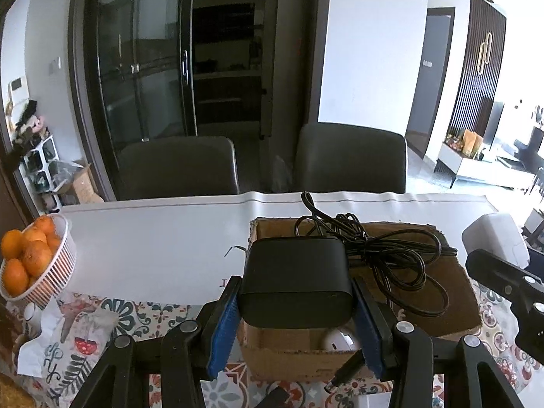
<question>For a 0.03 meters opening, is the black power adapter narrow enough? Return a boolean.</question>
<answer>False</answer>
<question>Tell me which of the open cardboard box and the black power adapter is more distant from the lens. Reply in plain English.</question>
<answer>It's the open cardboard box.</answer>
